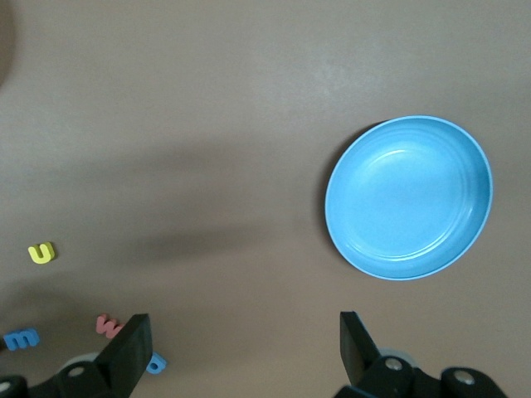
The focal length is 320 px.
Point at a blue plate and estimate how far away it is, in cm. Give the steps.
Position in the image: (408, 202)
Edges: (347, 259), (470, 136)
Apparent span = √((470 - 347)² + (259 - 136)²) = 174 px
Actual span ≈ 19.6 cm
Depth = focal length × actual span / apparent span = 320 × 19.6 / 174 = 36.0 cm
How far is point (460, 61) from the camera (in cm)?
35.9
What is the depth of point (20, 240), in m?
0.39
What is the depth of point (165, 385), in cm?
44.8
